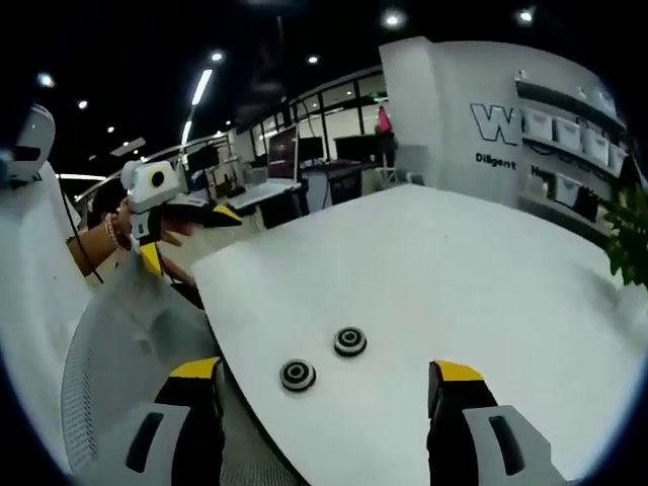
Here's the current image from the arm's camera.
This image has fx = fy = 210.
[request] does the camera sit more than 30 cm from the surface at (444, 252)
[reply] Yes.
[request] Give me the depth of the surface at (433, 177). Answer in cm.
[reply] 207 cm.
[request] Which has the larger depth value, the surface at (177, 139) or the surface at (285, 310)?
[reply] The surface at (177, 139).
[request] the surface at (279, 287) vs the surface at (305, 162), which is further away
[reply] The surface at (305, 162).
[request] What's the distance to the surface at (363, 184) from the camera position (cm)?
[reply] 242 cm.
